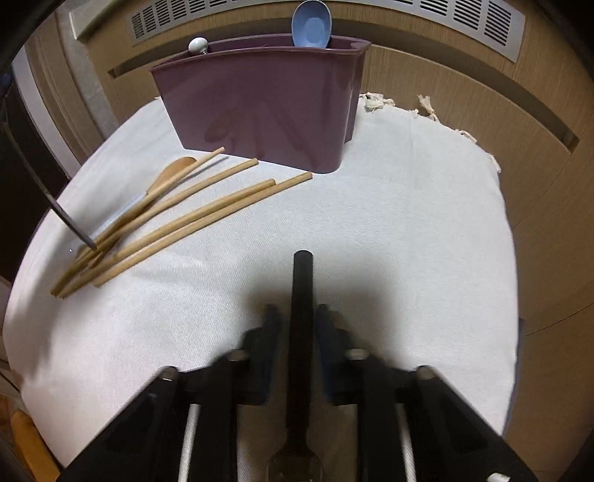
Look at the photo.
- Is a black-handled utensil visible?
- Yes.
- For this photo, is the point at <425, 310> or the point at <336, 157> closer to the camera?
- Out of the point at <425, 310> and the point at <336, 157>, closest to the camera is the point at <425, 310>.
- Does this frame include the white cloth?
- Yes.
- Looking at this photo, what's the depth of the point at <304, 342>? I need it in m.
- From the lens, the point at <304, 342> is about 0.116 m away.
